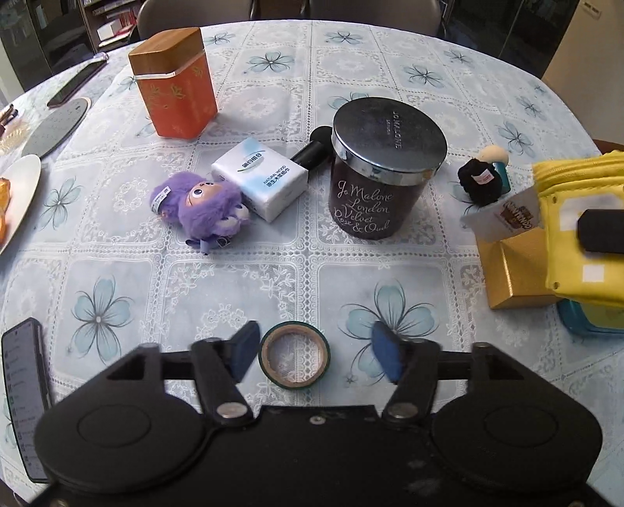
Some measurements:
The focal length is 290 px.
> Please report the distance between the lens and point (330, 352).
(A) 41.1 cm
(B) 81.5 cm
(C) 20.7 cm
(C) 20.7 cm
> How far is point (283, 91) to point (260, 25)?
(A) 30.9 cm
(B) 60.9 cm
(A) 30.9 cm
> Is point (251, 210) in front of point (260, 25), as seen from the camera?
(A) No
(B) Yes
(B) Yes
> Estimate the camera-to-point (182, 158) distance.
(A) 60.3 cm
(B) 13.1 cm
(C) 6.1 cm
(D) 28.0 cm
(D) 28.0 cm
